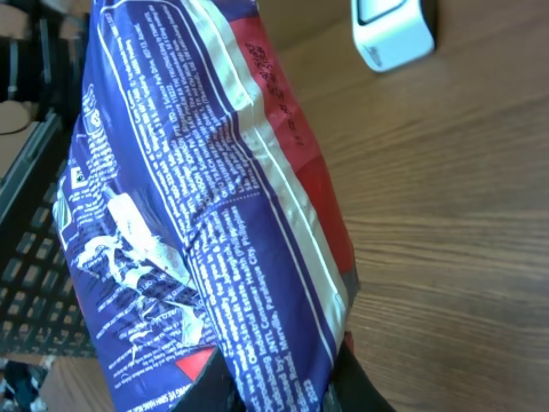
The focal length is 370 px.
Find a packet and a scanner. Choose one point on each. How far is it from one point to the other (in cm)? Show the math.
Packet: pixel (207, 206), depth ≈ 6.9 cm
Scanner: pixel (391, 29), depth ≈ 44.5 cm
Gap in the image plane ≈ 25.7 cm
Depth gap = 44.5 - 6.9 = 37.6 cm
Straight-line distance = sqrt(gap in the image plane^2 + depth gap^2) = sqrt(25.7^2 + 37.6^2) = 45.5 cm
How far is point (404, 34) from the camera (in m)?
0.45
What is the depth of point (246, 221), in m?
0.07
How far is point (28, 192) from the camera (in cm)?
46.3
